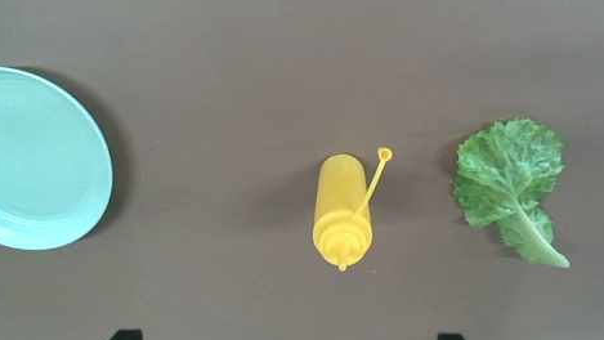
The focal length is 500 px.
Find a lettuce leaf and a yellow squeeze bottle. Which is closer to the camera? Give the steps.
Lettuce leaf: pixel (509, 168), depth ~ 49.8 cm
Yellow squeeze bottle: pixel (343, 231), depth ~ 38.3 cm
Depths: 38.3 < 49.8
Closer: yellow squeeze bottle
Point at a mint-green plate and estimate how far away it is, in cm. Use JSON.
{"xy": [10, 153], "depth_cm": 51.9}
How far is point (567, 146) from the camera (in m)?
0.515
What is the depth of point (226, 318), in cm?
59.5
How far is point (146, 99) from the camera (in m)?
0.502
